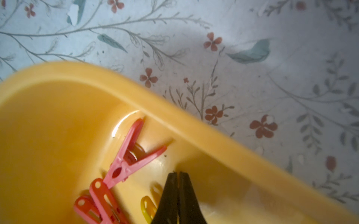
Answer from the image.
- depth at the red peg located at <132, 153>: 0.102 m
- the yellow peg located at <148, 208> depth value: 0.106 m
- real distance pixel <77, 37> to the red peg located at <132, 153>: 0.108 m
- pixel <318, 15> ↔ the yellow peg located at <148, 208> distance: 0.180 m
